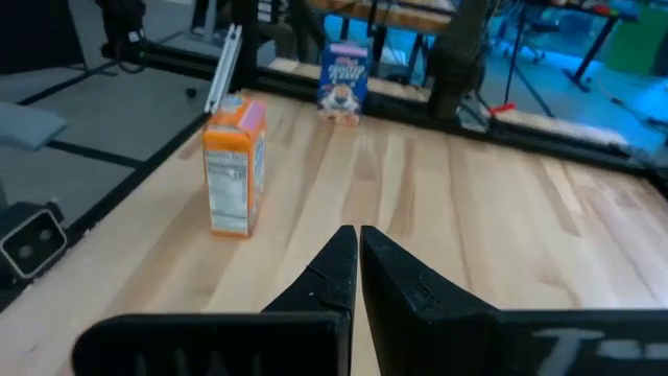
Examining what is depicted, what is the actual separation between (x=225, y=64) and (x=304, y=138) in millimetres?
186

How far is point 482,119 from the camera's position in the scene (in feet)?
1.995

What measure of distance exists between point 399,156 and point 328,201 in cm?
16.4

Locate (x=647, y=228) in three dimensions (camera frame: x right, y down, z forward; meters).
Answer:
(0.440, 0.056, 0.470)

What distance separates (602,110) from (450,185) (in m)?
3.866

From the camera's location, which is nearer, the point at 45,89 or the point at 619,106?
the point at 45,89

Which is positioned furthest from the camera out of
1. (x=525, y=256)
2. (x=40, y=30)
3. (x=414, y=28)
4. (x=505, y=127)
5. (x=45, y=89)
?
(x=40, y=30)

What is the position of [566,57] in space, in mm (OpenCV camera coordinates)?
(2922, -1612, 4192)

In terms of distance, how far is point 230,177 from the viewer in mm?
298

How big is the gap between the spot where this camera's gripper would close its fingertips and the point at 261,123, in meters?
0.232

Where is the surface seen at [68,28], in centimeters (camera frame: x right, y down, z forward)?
(-194.0, -117.9, 250.5)

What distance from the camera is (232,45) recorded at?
0.562 metres

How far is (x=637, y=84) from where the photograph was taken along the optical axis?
3.987 m

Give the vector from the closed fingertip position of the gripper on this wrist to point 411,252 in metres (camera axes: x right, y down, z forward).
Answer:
(0.077, 0.051, 0.261)

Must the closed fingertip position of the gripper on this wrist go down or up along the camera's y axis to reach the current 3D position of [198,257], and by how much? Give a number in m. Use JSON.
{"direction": "down", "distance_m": 0.047}

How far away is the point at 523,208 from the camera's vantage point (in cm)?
46.3

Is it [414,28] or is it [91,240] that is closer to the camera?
[91,240]

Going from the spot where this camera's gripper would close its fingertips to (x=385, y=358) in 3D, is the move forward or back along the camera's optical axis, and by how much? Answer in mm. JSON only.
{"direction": "back", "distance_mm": 32}

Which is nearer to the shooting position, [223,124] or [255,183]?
[223,124]

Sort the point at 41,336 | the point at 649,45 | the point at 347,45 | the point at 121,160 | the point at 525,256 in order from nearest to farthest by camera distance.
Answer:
the point at 41,336, the point at 525,256, the point at 347,45, the point at 121,160, the point at 649,45

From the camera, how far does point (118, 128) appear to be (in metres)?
1.919

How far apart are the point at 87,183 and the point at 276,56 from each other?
1287 millimetres

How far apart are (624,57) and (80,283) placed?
5.407m

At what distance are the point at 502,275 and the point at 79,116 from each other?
7.722ft

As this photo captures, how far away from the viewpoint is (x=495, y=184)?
50.0cm

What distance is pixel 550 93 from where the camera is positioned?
3470 millimetres

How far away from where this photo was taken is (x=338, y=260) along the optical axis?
7.9cm
